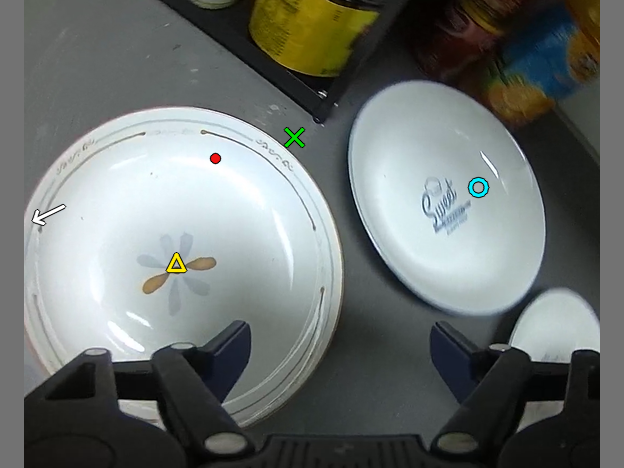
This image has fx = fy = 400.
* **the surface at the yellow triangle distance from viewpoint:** 0.236 m
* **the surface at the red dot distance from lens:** 0.252 m
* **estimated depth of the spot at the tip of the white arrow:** 0.190 m
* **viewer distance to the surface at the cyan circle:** 0.334 m
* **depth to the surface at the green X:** 0.296 m
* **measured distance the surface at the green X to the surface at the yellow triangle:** 0.129 m
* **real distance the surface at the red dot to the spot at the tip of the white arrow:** 0.124 m
